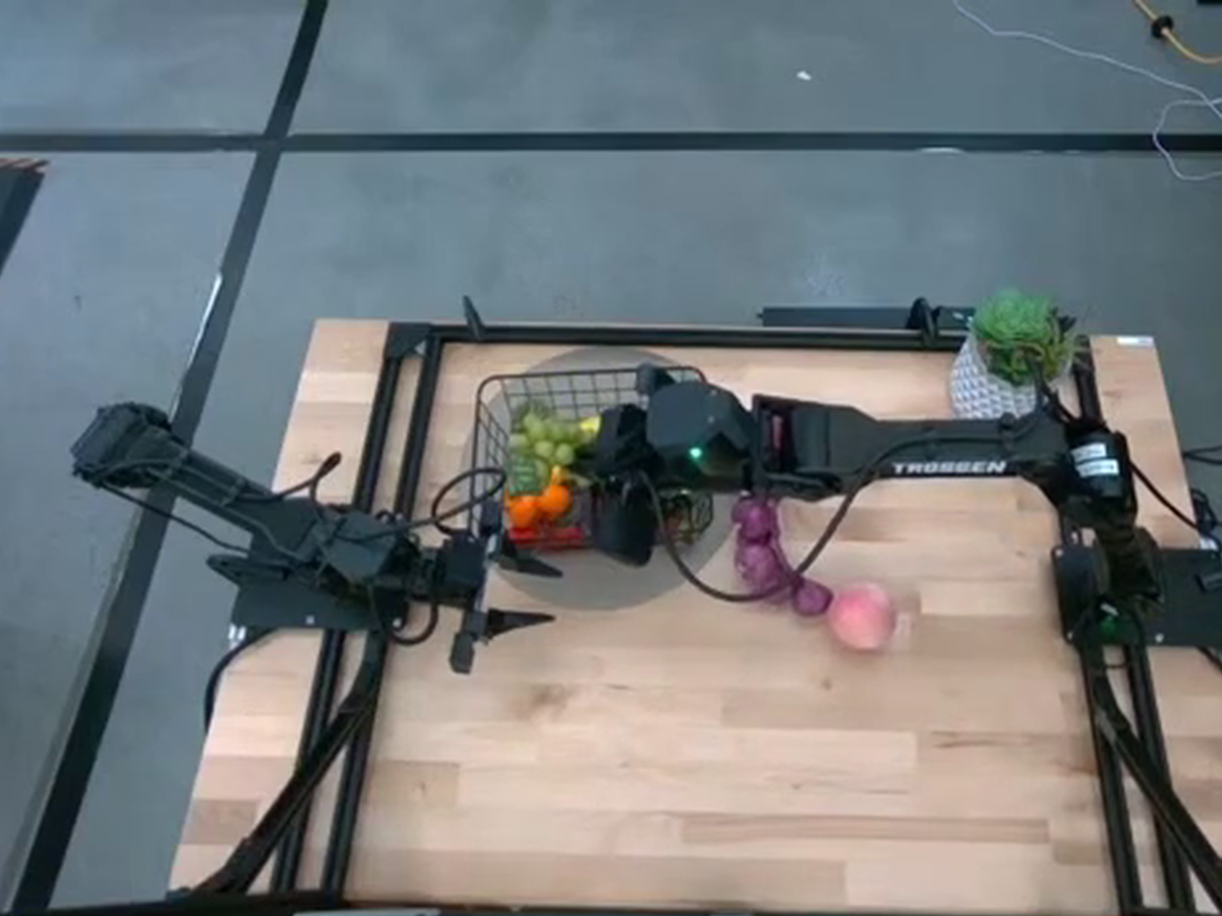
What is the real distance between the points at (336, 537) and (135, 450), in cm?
23.6
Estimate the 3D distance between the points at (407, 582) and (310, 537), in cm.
10.7
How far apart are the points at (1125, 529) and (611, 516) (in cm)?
48.1
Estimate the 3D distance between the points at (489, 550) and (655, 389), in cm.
28.3
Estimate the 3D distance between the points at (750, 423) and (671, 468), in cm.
9.4
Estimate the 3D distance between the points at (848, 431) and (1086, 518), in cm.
22.0
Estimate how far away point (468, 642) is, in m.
0.846
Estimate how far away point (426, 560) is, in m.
0.869
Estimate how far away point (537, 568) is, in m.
0.917
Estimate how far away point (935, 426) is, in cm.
68.9
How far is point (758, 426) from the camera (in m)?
0.692
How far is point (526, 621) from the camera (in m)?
0.888
